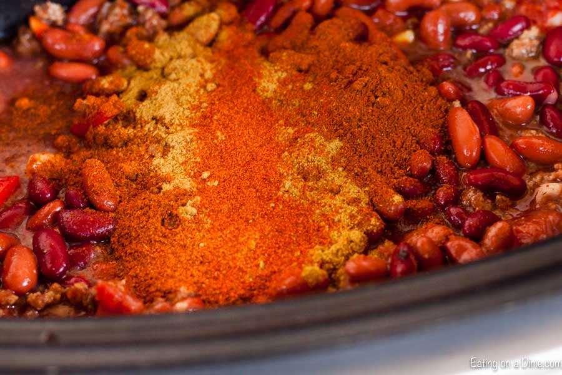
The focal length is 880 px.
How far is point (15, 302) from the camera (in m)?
0.220
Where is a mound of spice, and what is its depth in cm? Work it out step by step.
Location: (268, 156)
Opposite edges: (118, 264), (403, 59)
Size in the image = √((403 − 118)² + (264 − 59)²) = 351 px
Physical size ≈ 9.5 cm
Distance = focal length × physical size / size in the image = 880 × 9.5 / 351 = 23.8 cm
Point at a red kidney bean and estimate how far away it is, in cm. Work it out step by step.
Location: (72, 45)
Opposite edges: (41, 40), (104, 49)
Size in the image = √((104 − 41)² + (49 − 40)²) = 64 px
Physical size ≈ 2.0 cm
Distance = focal length × physical size / size in the image = 880 × 2.0 / 64 = 27.5 cm
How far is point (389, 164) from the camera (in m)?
0.235
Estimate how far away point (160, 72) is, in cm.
26.6
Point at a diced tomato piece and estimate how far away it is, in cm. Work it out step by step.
Location: (115, 300)
Opposite edges: (95, 292), (142, 310)
Size in the image = √((142 − 95)² + (310 − 292)²) = 50 px
Physical size ≈ 1.2 cm
Distance = focal length × physical size / size in the image = 880 × 1.2 / 50 = 21.1 cm
